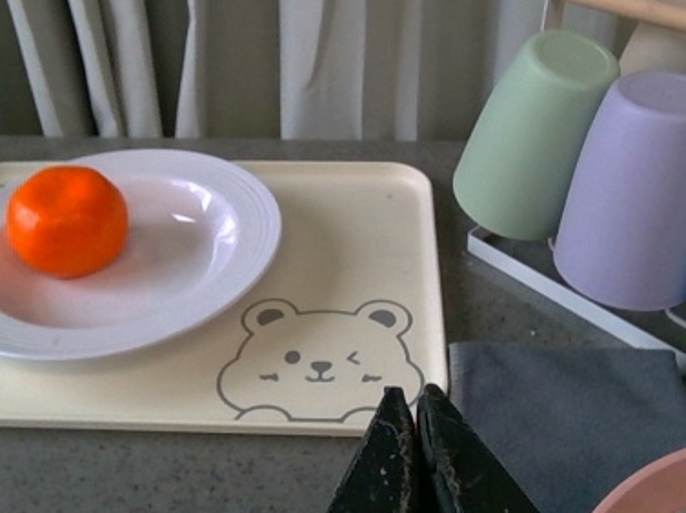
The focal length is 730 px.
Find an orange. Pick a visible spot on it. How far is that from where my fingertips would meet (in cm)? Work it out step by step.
Where the fingertips would meet: at (411, 408), depth ~ 10.0 cm
Orange: at (66, 213), depth ~ 44.5 cm
Forward = object depth - fingertip depth = 44.5 - 10.0 = 34.5 cm
Right of the fingertips ~ -18.6 cm
Down from the fingertips ~ -4.2 cm
Total distance = sqrt(forward**2 + right**2 + down**2) = sqrt(34.5**2 + (-18.6)**2 + (-4.2)**2) = 39.4 cm
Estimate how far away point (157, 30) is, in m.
0.61
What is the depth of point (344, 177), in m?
0.58
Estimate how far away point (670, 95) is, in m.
0.33
